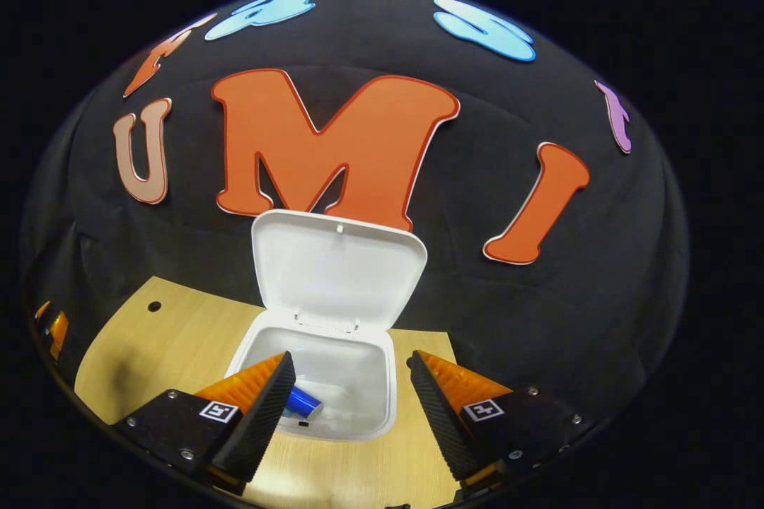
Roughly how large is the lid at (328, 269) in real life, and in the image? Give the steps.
Actual size ≈ 19.1 cm
Edge pixels: (254, 257), (416, 285)
Apparent size = sqrt((416 - 254)^2 + (285 - 257)^2) = 164 px
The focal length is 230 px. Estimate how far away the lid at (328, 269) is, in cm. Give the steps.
Distance from the camera = focal length * actual size / apparent size = 230 * 19.1 / 164 = 26.8 cm
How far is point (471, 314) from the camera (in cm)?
52.3
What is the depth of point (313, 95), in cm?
21.3
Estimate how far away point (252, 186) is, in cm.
31.9
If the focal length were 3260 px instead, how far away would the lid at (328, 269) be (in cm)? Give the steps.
Distance from the camera = focal length * actual size / apparent size = 3260 * 19.1 / 164 = 379.7 cm
